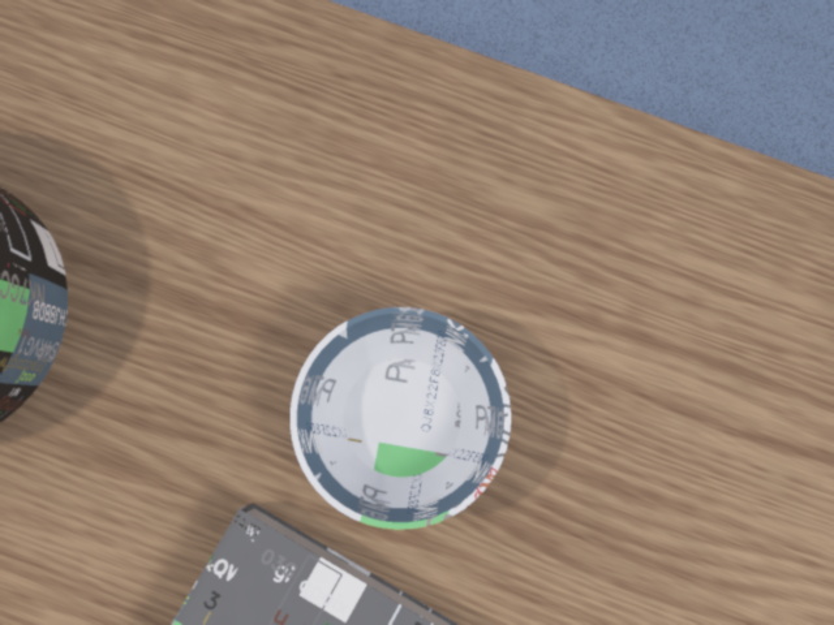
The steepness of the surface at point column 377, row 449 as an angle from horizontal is 0°.
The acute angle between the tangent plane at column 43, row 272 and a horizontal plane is 88°.
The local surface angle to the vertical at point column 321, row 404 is 25°.
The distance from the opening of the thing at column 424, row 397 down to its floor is 47 millimetres.
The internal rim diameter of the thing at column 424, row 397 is 103 millimetres.
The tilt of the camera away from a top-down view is 8°.
